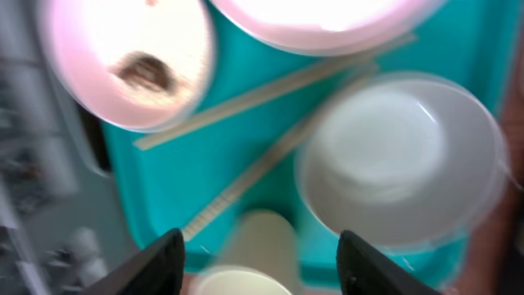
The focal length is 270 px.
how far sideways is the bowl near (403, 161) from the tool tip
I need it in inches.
right 4.4in
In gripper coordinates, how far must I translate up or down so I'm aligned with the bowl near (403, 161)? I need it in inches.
down 1.0in
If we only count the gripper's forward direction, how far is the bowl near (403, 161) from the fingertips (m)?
0.113m
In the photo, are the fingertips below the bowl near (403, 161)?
yes
